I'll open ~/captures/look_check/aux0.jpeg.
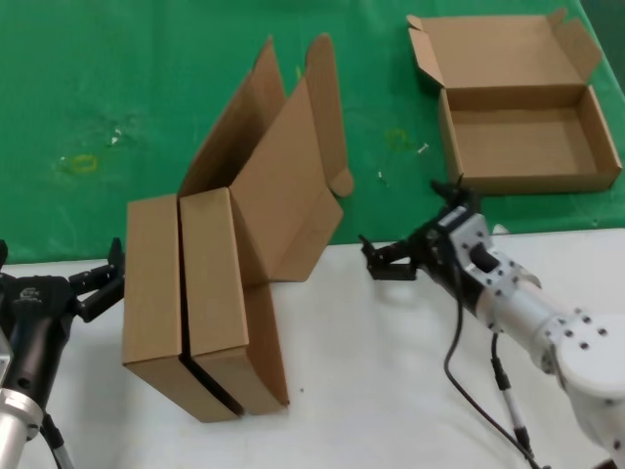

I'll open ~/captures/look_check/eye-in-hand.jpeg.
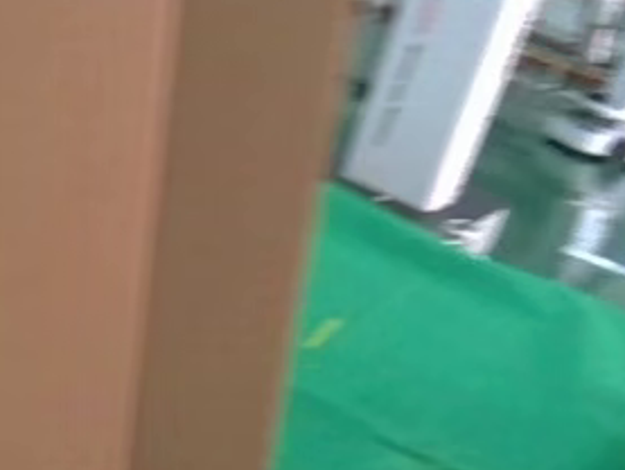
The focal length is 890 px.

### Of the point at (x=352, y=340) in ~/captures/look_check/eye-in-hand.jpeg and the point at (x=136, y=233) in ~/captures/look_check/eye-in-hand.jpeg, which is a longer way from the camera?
point at (x=352, y=340) in ~/captures/look_check/eye-in-hand.jpeg

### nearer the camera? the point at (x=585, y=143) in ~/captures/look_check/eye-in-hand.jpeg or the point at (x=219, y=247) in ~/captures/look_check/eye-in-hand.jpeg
point at (x=219, y=247) in ~/captures/look_check/eye-in-hand.jpeg

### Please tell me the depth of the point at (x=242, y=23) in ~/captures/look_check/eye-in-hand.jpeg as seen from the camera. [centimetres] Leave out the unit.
23.0

